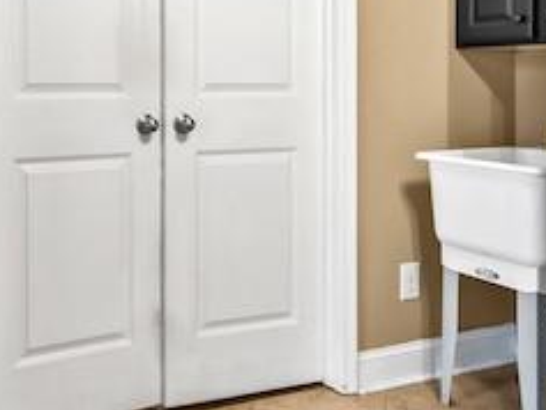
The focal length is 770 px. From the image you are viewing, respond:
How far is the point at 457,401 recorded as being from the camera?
9.07 ft

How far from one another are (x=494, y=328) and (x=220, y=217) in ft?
3.98

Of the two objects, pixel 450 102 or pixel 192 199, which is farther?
pixel 450 102

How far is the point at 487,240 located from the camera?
7.95 ft

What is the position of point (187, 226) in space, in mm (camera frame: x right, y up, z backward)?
(-276, -66, -2449)

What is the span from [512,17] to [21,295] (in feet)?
5.74

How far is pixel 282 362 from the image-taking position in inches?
107

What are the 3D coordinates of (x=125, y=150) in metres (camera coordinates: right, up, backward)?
(-0.45, 0.16, -2.29)

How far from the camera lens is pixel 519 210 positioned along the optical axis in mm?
2313

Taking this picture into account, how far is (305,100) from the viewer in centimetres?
262

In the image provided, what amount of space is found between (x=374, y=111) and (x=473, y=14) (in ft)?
1.58

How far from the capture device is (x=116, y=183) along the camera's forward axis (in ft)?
7.50

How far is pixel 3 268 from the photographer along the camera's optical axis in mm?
2115

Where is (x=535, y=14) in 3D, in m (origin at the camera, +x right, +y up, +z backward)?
(0.79, 0.60, -2.49)

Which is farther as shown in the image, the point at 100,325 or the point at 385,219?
the point at 385,219

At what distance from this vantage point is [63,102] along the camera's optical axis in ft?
7.03

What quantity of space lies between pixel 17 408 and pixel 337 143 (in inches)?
51.3

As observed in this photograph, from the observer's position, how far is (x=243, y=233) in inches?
101

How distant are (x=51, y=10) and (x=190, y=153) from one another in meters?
0.63

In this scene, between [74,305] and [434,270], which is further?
[434,270]

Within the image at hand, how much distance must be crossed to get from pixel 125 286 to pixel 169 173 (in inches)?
14.5
